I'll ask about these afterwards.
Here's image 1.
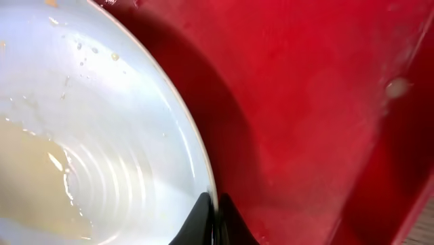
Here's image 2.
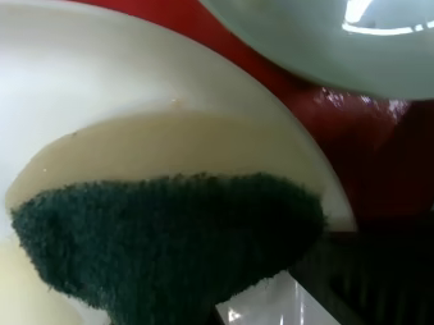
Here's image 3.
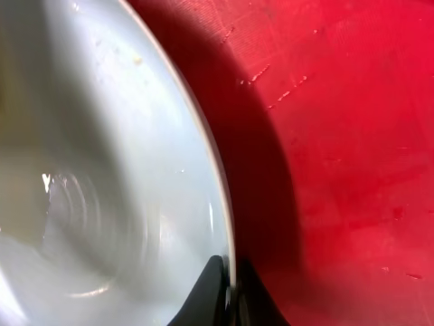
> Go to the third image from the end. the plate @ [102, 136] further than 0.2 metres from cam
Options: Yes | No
No
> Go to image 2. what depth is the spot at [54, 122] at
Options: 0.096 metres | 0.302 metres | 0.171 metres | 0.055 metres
0.096 metres
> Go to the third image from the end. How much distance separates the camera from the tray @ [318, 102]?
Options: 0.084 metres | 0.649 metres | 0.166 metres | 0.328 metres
0.084 metres
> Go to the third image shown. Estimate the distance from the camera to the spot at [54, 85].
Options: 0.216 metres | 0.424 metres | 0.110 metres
0.110 metres
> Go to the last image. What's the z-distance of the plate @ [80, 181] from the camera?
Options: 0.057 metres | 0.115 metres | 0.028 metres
0.115 metres
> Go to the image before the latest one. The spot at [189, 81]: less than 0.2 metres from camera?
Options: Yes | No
Yes
